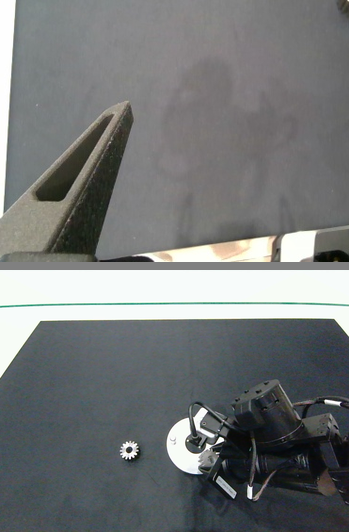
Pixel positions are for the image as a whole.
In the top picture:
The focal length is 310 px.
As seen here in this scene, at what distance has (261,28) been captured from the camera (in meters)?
0.385

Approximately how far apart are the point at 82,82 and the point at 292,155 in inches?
10.81

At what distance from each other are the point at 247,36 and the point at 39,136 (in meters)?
0.288

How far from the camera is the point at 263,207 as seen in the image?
333mm

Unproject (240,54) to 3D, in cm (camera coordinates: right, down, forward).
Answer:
(8.5, -9.8, 38.1)

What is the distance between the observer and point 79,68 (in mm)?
412

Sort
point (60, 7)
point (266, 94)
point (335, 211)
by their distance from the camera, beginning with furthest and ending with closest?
point (60, 7)
point (266, 94)
point (335, 211)

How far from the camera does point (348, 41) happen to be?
14.17 inches

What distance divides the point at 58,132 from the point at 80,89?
0.059 m

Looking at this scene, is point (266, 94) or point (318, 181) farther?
point (266, 94)

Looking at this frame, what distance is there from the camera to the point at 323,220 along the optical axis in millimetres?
319

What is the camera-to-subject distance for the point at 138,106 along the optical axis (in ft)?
1.270

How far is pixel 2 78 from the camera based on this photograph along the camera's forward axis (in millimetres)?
426

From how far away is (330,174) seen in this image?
32.8cm

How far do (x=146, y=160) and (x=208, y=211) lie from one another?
0.093 m

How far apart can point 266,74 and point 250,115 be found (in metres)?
0.058

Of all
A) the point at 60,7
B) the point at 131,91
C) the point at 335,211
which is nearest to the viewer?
the point at 335,211

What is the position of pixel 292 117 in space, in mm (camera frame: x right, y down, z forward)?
(141, -16, 351)

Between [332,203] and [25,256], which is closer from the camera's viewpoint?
[25,256]

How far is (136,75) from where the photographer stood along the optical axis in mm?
397

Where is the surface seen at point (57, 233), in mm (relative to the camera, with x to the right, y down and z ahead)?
(-26, 23, 75)

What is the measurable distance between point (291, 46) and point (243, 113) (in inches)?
4.32

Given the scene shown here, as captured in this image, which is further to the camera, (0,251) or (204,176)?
(204,176)
